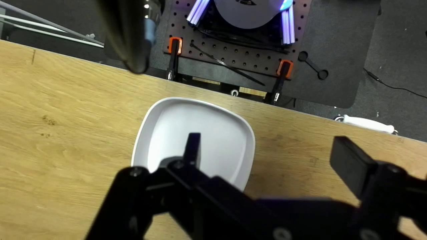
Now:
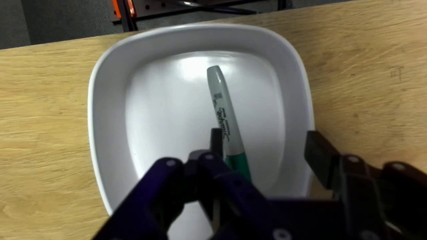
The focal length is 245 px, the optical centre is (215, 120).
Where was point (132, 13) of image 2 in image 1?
[178, 52]
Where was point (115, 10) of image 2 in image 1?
[169, 46]
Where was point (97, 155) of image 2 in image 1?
[136, 145]
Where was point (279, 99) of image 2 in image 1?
[243, 150]
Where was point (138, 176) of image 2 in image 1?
[148, 163]
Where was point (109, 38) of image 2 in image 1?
[163, 81]
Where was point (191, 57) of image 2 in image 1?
[204, 109]
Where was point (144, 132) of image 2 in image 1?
[162, 139]
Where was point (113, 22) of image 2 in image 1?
[164, 52]
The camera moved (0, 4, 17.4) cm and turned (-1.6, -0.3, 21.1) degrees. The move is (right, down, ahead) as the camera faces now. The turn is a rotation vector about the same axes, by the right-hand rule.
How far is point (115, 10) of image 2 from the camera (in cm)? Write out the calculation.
Match in image 1: (169, 46)
Lens distortion: small
Without the rotation = (169, 46) rotated by (1.6, 0.3, -21.1) degrees = (145, 60)
Disparity in y = 60 - 10 = 50 px
Pixels from centre = 60 - 120 = -60 px
Depth = (focal length * move down - pixels from centre * move ahead) / disparity = (245 * 4 - (-60) * 17.4) / 50 = (980 - (-1044)) / 50 = 2024 / 50 = 40.5 cm
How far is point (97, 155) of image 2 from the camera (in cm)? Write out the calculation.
Match in image 1: (136, 145)
Lens distortion: small
Without the rotation = (136, 145) rotated by (1.6, 0.3, -21.1) degrees = (151, 165)
Disparity in x = 151 - 97 = 54 px
Pixels from centre = 151 - 215 = -64 px
Depth = (focal length * move right - pixels from centre * move ahead) / disparity = (245 * 0 - (-64) * 17.4) / 54 = (0 - (-1113.6)) / 54 = 1113.6 / 54 = 20.6 cm
